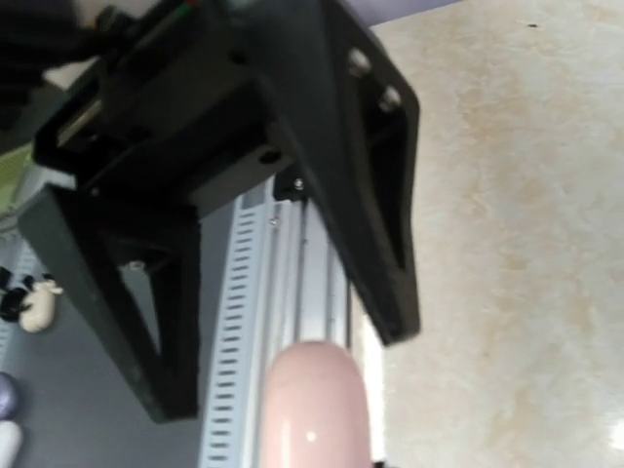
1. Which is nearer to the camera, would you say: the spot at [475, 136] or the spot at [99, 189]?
spot at [99, 189]
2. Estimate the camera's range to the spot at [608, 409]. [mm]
301
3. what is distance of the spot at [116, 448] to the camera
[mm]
438
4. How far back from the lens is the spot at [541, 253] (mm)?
380
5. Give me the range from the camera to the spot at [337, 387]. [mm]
87
